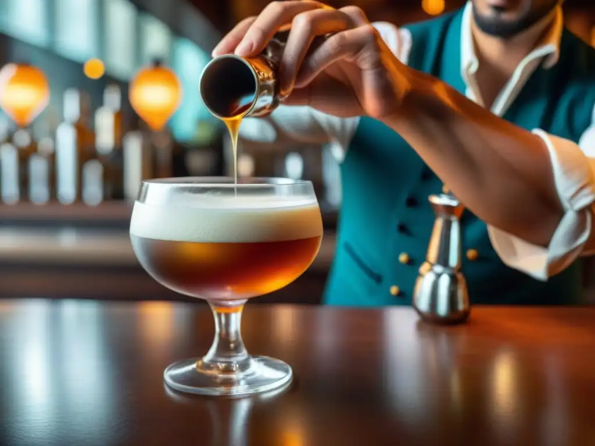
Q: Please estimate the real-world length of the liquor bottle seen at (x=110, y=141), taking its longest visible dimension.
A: 266 millimeters
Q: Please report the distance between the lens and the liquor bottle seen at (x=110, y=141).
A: 2294 millimeters
